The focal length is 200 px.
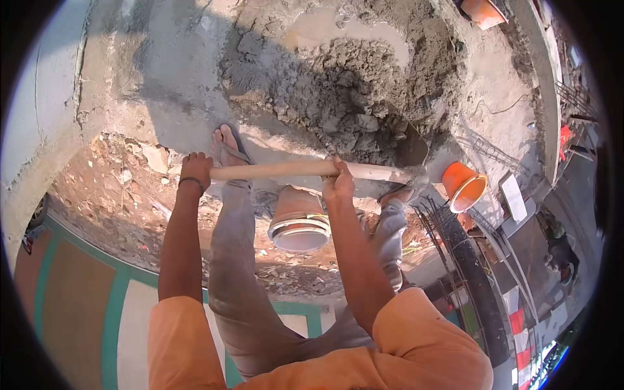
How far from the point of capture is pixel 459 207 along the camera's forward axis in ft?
2.626

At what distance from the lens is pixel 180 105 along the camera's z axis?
53.9 centimetres

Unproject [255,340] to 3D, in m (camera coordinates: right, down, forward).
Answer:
(-0.105, 0.315, 0.326)

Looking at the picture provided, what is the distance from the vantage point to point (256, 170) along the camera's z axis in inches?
18.89

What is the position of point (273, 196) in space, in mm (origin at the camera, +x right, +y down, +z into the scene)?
(-164, 29, 1044)

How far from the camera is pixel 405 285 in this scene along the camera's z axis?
92.1cm

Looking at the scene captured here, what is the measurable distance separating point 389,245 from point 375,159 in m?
0.408

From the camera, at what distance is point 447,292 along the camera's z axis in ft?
8.789

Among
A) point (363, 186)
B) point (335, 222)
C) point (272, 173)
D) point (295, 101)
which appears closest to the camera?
point (335, 222)

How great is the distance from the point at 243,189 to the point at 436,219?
112.0 cm

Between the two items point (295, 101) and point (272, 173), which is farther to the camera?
point (295, 101)

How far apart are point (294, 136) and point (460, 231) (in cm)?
144.3

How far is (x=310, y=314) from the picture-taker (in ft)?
7.639

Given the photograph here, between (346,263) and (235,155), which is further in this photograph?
(235,155)

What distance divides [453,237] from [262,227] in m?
1.403

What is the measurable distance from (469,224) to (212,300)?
80.99 inches

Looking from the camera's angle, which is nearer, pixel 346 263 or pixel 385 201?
pixel 346 263

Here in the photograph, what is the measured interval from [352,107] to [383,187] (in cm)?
40.5

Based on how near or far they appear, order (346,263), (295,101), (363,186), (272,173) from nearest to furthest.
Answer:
1. (346,263)
2. (272,173)
3. (295,101)
4. (363,186)

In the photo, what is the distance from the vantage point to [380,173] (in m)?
0.489

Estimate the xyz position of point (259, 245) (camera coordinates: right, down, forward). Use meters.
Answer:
(-0.336, 0.399, 1.410)

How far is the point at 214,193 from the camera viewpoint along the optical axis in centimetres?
98.1

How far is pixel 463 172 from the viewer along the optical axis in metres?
0.691
